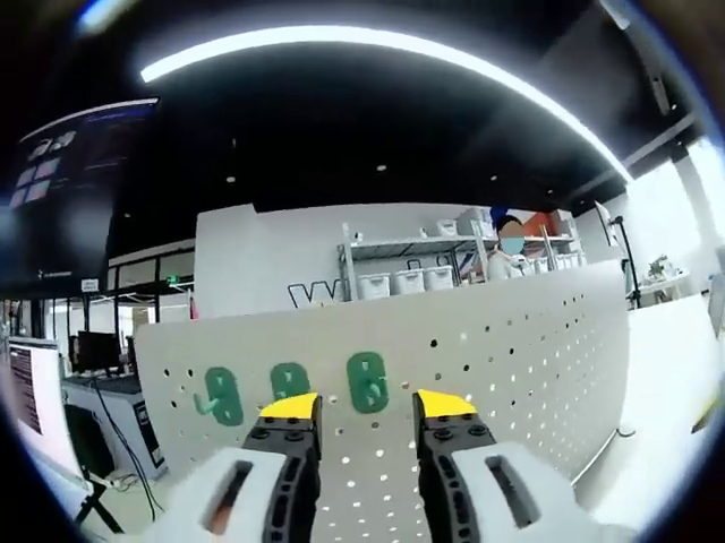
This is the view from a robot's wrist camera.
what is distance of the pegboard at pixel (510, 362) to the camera The pegboard at pixel (510, 362) is at a depth of 17.4 cm.
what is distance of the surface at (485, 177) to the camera The surface at (485, 177) is at a depth of 276.4 cm.
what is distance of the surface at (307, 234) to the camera The surface at (307, 234) is at a depth of 276.0 cm.
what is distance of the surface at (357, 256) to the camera The surface at (357, 256) is at a depth of 253.7 cm.
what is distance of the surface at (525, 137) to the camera The surface at (525, 137) is at a depth of 204.1 cm.
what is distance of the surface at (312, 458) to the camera The surface at (312, 458) is at a depth of 6.3 cm.
